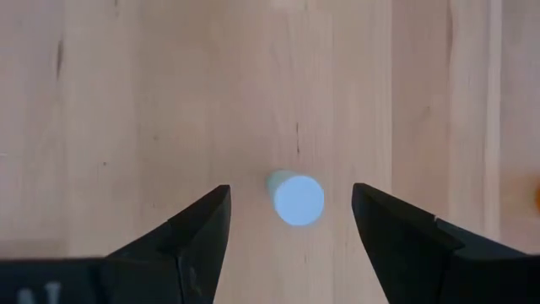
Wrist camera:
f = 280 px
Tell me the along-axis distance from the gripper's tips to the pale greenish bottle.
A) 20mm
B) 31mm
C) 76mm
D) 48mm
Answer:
B)
